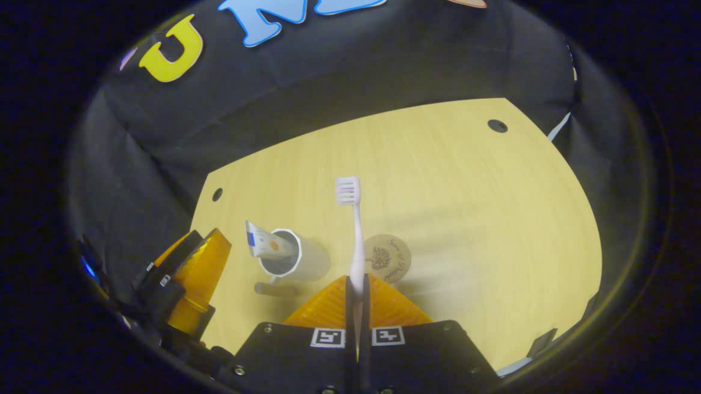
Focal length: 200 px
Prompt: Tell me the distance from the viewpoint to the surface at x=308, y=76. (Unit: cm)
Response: 40.4

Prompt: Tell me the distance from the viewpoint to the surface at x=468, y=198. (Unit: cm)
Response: 33.1

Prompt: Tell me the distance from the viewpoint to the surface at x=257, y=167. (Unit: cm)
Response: 61.3

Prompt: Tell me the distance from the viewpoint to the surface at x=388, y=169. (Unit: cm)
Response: 44.1

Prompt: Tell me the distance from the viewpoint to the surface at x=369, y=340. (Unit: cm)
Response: 5.9

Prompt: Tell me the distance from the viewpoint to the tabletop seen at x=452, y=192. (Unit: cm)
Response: 35.0

